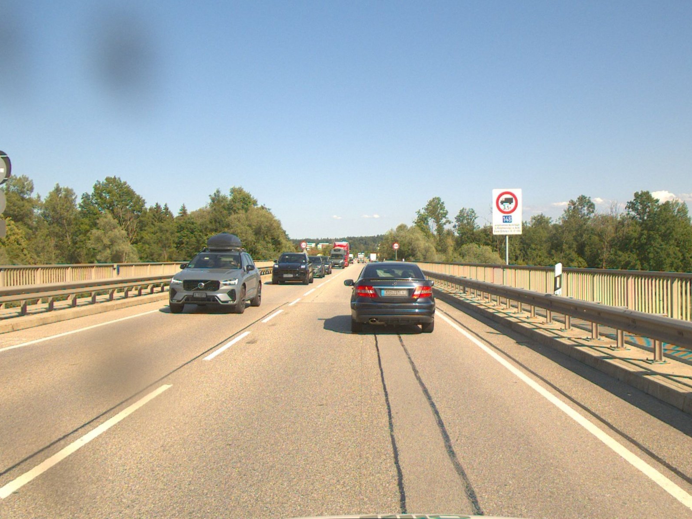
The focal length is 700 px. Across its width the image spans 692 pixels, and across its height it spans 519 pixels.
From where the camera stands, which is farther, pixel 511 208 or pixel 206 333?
pixel 511 208

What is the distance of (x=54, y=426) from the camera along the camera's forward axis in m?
6.47

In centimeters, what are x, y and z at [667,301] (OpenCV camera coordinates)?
(528, 65, 1123)

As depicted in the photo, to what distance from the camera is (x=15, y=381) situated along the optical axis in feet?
28.3

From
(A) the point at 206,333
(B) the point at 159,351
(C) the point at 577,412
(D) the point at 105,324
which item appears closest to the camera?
(C) the point at 577,412

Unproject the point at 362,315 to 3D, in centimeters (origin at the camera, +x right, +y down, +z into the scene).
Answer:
(31, 99, 1304)

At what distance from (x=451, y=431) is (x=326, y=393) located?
6.85 feet

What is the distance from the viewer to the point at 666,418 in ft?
21.8

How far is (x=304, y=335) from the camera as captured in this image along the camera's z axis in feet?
46.1

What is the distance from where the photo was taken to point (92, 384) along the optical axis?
27.9 ft

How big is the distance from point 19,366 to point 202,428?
471 centimetres

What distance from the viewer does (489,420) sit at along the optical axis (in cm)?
665

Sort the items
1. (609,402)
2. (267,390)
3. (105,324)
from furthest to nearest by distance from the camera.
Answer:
(105,324) > (267,390) > (609,402)

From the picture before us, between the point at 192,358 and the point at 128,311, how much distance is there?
9.57 m

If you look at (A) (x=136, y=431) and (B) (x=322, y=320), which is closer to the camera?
(A) (x=136, y=431)

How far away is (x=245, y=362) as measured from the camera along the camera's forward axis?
33.9ft

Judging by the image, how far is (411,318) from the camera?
509 inches

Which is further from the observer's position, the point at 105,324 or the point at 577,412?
the point at 105,324

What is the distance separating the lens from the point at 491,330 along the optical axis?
15062mm

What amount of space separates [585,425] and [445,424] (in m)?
1.29

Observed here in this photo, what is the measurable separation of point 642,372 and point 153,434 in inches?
227

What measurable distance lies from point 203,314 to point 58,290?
12.3 feet

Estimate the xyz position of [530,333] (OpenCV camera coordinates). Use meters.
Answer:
(3.59, 1.38, 13.50)
